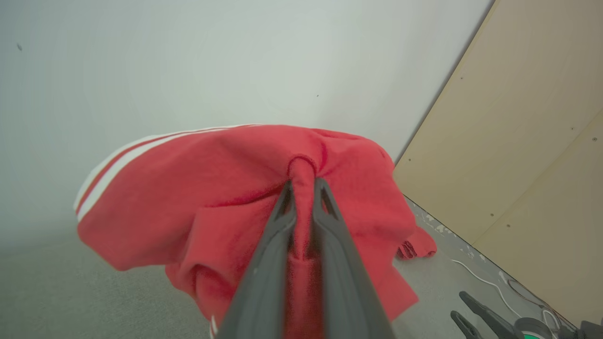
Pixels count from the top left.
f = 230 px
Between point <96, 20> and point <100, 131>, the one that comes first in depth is point <96, 20>.
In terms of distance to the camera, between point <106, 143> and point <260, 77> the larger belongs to point <260, 77>.
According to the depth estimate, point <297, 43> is 55.7 cm from the camera.
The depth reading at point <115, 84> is 36.3 cm.
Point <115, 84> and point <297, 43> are 39.8 cm apart.
